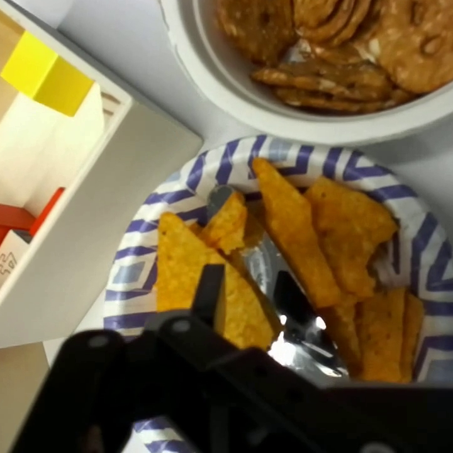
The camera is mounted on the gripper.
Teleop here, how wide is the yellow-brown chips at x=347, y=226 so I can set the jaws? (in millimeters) About 28 mm across.
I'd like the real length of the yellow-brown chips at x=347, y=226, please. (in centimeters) It comes to about 4 cm.
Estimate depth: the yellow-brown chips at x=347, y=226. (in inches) That's 7 in.
